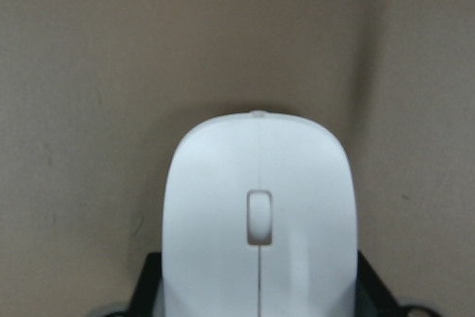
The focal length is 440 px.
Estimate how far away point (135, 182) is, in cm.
15.0
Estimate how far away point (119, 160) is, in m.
0.148
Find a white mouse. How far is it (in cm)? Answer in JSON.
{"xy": [256, 219], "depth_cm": 12.8}
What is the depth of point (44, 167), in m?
0.150
